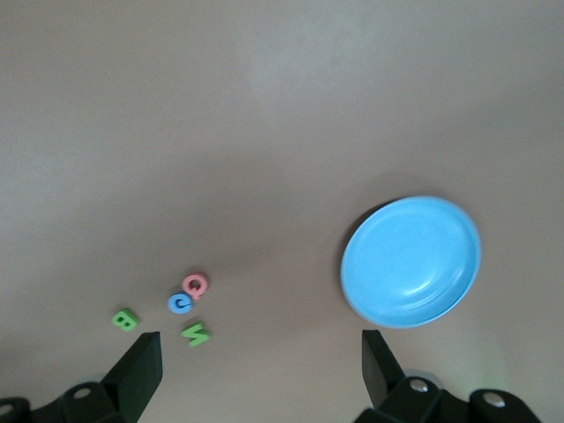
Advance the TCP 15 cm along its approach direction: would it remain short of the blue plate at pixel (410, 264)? Yes.
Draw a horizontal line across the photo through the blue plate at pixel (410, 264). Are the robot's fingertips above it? No.
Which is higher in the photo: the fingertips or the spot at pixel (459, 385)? The fingertips.
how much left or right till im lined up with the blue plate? 19.8 cm to the right.
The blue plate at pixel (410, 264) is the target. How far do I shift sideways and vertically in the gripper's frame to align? 19.8 cm to the right / 5.4 cm down.
